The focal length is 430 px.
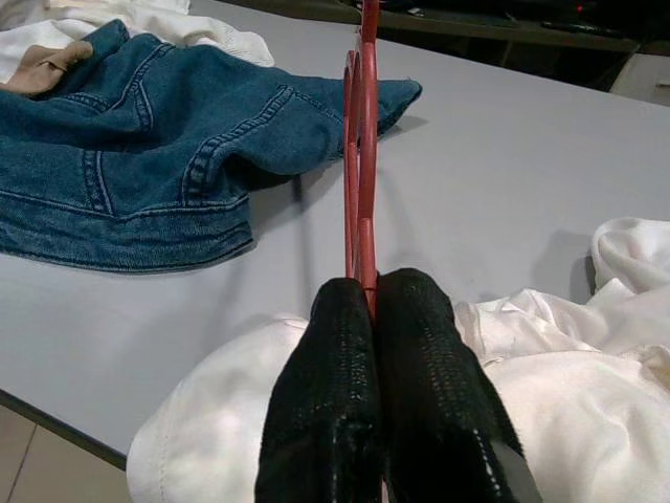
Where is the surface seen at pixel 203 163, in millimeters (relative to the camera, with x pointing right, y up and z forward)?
(-75, 48, 236)

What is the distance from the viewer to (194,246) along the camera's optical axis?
245 millimetres

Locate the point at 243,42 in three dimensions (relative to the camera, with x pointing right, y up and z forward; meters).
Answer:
(-0.121, 0.266, 0.537)

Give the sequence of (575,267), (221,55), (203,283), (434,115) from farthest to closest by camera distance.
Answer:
(434,115) > (221,55) > (575,267) > (203,283)

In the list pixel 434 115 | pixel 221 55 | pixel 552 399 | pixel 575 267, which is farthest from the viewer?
pixel 434 115

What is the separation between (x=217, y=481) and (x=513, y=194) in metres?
0.312

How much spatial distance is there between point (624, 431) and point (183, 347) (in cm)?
18.3

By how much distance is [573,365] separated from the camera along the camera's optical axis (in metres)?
0.163

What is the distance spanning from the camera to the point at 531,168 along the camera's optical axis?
40.3cm

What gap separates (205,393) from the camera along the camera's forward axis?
0.169 meters

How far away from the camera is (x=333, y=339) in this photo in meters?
0.070

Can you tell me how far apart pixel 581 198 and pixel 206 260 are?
31.9 centimetres

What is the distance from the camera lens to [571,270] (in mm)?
283

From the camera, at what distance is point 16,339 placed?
19.4 centimetres

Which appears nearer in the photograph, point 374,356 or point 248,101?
point 374,356

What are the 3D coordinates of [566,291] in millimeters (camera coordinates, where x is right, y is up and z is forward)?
(144, -27, 264)

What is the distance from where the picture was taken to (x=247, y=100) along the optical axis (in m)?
0.312

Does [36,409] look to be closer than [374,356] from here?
No

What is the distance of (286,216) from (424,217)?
0.102m

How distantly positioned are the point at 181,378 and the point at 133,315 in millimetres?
47

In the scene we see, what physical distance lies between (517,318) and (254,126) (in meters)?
0.199

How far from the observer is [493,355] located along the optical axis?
0.184 m

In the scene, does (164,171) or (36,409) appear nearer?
(36,409)
